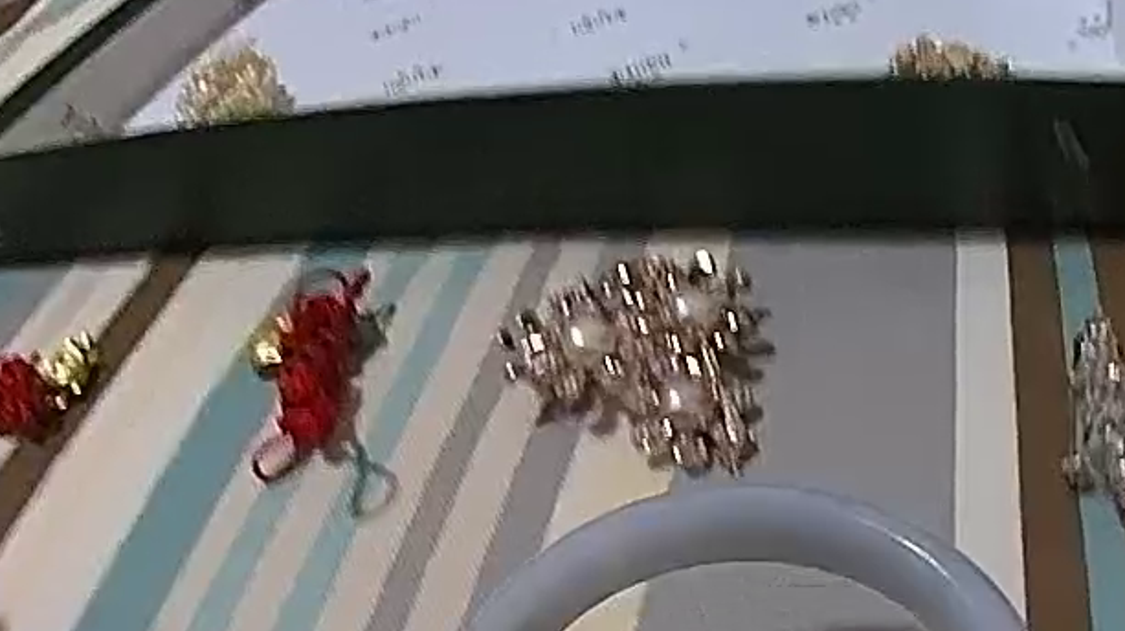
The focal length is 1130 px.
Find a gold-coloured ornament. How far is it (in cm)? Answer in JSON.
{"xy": [650, 345], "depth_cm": 19.8}
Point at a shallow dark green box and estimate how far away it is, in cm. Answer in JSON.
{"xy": [731, 154], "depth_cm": 22.0}
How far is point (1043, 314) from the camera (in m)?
0.203
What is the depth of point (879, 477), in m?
0.179
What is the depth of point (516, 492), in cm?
18.6
